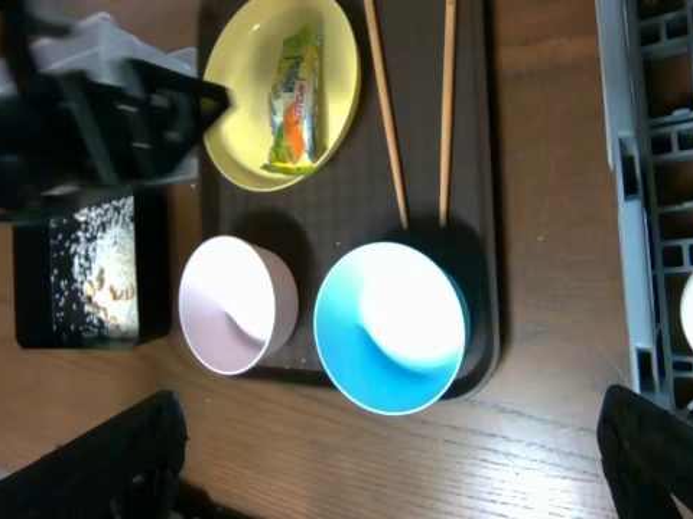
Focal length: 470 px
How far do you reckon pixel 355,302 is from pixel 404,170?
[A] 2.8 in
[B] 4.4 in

[B] 4.4 in

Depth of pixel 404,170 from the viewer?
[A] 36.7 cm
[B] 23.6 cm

[A] 36.7 cm

